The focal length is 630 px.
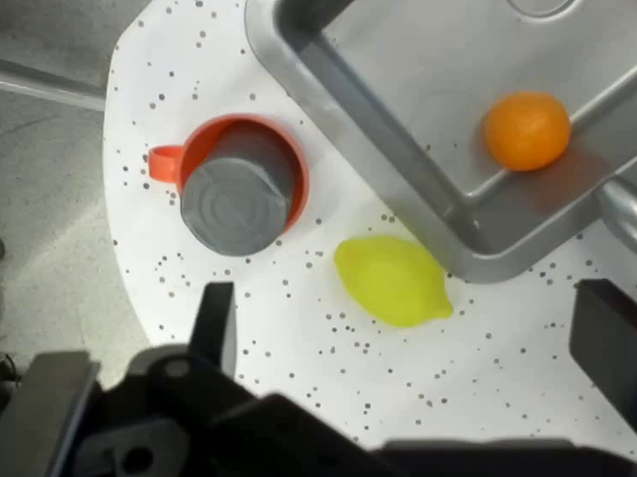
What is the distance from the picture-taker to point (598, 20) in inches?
12.65

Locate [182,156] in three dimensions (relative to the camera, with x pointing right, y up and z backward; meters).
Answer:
(-0.058, 0.035, -0.264)

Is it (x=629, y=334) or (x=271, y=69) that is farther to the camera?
(x=271, y=69)

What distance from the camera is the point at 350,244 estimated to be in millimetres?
316

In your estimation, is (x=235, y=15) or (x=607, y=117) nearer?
(x=235, y=15)

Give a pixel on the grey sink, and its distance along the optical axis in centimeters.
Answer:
(412,36), 33.4 centimeters

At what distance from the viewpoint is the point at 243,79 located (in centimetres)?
29.0

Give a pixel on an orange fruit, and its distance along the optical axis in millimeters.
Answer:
(526, 131), 311 millimeters

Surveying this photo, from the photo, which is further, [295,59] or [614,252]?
[614,252]

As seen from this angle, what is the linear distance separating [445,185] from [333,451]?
28.6 cm

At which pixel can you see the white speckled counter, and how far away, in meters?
[310, 385], 0.347 meters

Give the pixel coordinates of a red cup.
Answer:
(290, 152)

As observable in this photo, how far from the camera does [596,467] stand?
0.309 feet

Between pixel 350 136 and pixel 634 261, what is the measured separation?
5.82 inches

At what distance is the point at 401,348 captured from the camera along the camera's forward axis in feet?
1.096

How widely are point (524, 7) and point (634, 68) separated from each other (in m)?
0.065

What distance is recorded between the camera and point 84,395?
0.102m

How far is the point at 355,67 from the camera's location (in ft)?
1.118

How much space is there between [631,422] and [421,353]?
198mm

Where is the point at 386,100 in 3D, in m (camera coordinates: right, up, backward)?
(0.037, 0.077, -0.346)

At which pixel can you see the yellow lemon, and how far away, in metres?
[396,282], 0.313 metres

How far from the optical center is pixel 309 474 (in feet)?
0.269

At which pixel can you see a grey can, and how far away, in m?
(236, 204), 0.245 m
